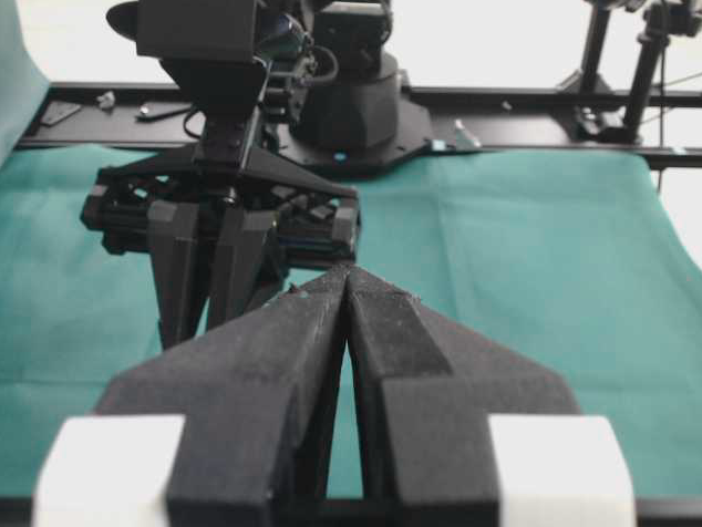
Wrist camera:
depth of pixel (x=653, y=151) It's roughly 72.2 centimetres from the lens.
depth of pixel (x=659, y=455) It's roughly 43.6 centimetres from the lens.
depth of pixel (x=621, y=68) It's roughly 87.6 centimetres from the lens.
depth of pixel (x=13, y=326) It's roughly 47.8 centimetres from the lens.
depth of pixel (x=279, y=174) It's roughly 31.6 centimetres from the lens.
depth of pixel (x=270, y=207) It's roughly 32.3 centimetres from the lens.
